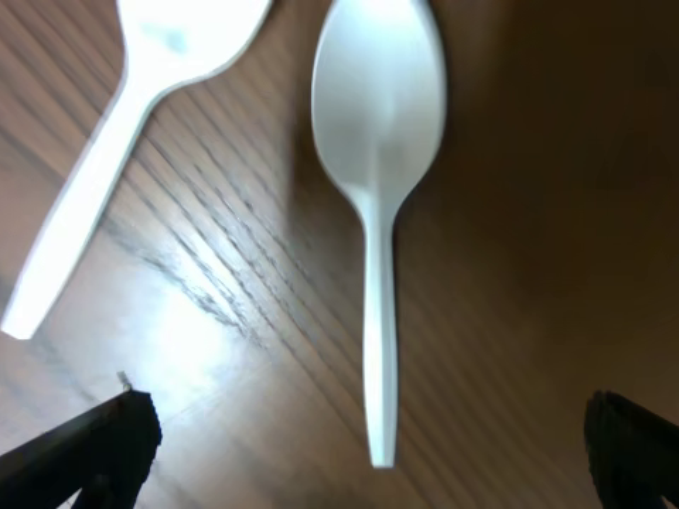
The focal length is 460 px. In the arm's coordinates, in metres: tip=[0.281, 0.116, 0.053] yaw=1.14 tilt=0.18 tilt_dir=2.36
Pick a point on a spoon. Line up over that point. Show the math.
Spoon: pixel (379, 89)
Going straight down, the gripper lands at: (351, 298)
Offset right in the picture: about 0.008 m
Offset up in the picture: about 0.067 m
Picture right, in the arm's axes = (cos(yaw), sin(yaw)) = (cos(1.14), sin(1.14)) = (0.418, 0.909)
Picture up, in the arm's axes = (-sin(yaw), cos(yaw)) = (-0.909, 0.418)
Move = offset right * picture right + offset up * picture up = 0.008 * (0.418, 0.909) + 0.067 * (-0.909, 0.418) = (-0.058, 0.035) m
New position = tip + move = (0.281, 0.116) + (-0.058, 0.035) = (0.223, 0.151) m
Length of the move = sqrt((-0.058)^2 + 0.035^2) = 0.068 m
Already lined up (within 0.02 m)? 0.068 >= 0.02, so no
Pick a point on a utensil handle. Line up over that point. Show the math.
Utensil handle: pixel (74, 214)
Going straight down, the gripper lands at: (351, 298)
Offset right in the picture: about -0.089 m
Offset up in the picture: about 0.030 m
Picture right, in the arm's axes = (cos(yaw), sin(yaw)) = (cos(1.14), sin(1.14)) = (0.418, 0.909)
Picture up, in the arm's axes = (-sin(yaw), cos(yaw)) = (-0.909, 0.418)
Move = offset right * picture right + offset up * picture up = -0.089 * (0.418, 0.909) + 0.030 * (-0.909, 0.418) = (-0.064, -0.068) m
New position = tip + move = (0.281, 0.116) + (-0.064, -0.068) = (0.217, 0.048) m
Length of the move = sqrt((-0.064)^2 + (-0.068)^2) = 0.093 m
Already lined up (within 0.02 m)? 0.093 >= 0.02, so no
